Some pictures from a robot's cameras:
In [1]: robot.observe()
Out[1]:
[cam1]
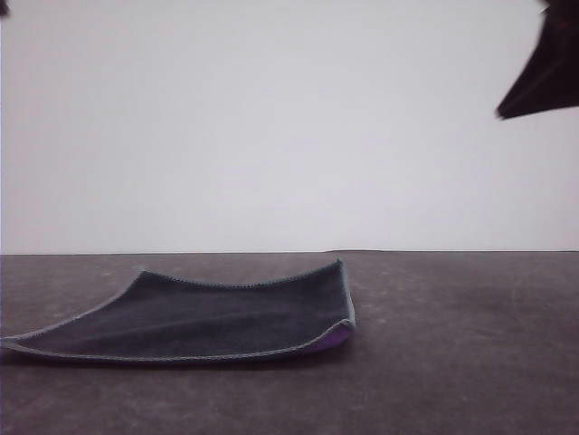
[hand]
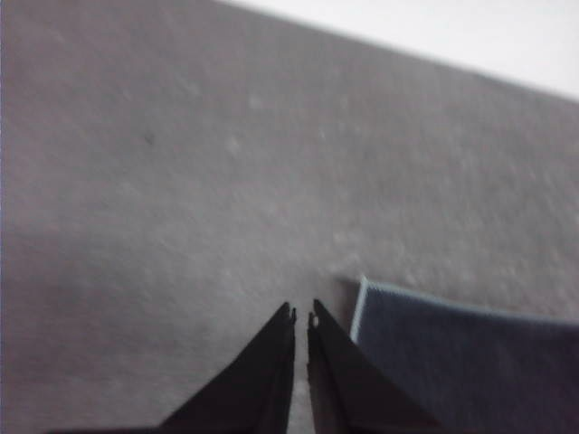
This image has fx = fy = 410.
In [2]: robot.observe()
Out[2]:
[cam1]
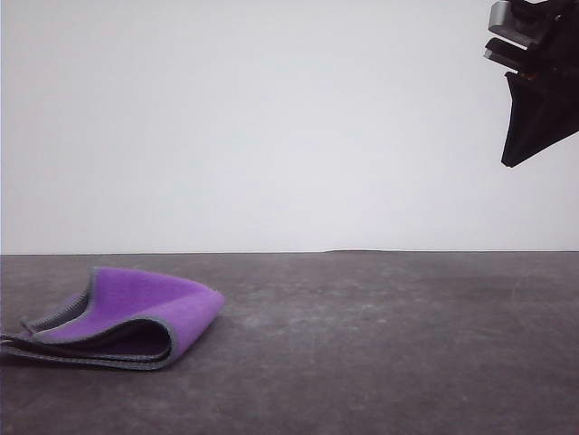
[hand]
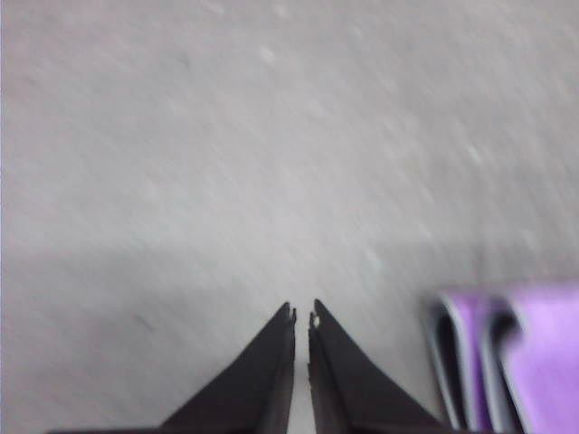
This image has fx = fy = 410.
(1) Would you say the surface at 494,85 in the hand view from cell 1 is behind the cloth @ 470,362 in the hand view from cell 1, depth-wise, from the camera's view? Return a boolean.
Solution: True
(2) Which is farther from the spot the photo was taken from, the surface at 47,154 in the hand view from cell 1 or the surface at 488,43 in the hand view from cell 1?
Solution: The surface at 488,43 in the hand view from cell 1.
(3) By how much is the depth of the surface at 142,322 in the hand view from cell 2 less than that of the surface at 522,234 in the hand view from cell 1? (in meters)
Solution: 0.219 meters.
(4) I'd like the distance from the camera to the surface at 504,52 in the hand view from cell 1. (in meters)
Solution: 0.644 meters.
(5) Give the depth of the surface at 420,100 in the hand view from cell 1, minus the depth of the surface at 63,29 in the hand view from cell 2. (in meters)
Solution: 0.175 meters.
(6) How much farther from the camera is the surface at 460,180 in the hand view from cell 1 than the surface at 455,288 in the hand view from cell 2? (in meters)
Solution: 0.203 meters.
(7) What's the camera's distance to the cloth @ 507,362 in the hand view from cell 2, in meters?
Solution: 0.231 meters.
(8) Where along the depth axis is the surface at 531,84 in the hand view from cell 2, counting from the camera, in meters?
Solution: 0.426 meters.
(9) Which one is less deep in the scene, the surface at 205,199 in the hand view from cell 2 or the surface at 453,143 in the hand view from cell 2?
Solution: The surface at 205,199 in the hand view from cell 2.
